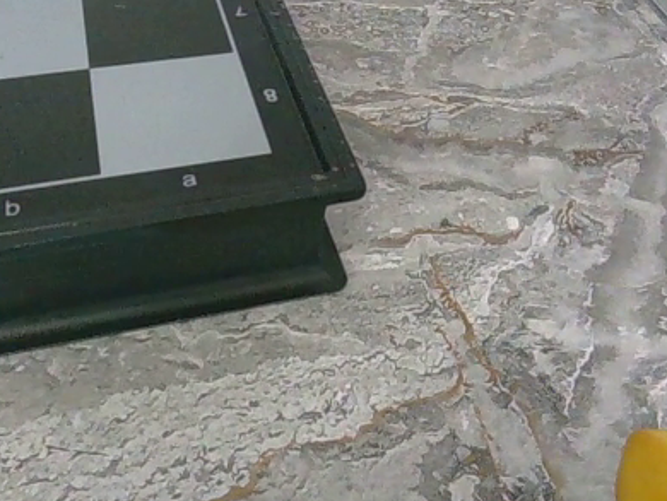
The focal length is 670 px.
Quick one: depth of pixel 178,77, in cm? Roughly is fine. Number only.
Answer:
17
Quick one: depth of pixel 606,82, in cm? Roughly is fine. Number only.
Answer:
26
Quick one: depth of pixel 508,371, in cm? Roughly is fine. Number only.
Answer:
18
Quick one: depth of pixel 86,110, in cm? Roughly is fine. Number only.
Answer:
16
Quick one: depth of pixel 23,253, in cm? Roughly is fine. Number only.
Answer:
14
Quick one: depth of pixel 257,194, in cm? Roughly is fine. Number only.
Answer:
15
